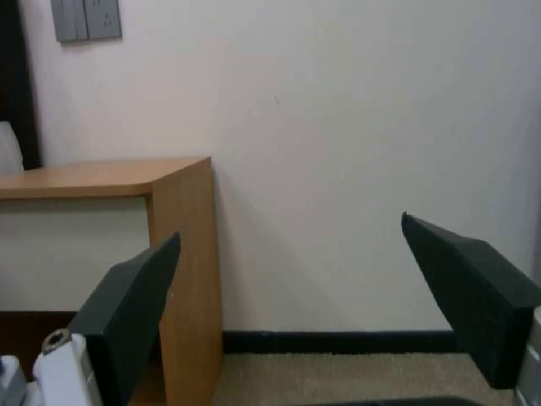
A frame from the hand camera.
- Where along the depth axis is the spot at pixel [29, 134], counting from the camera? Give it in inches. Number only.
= 28.4
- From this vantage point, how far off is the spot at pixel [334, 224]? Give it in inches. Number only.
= 29.1
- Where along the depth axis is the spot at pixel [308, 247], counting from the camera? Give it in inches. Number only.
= 29.7
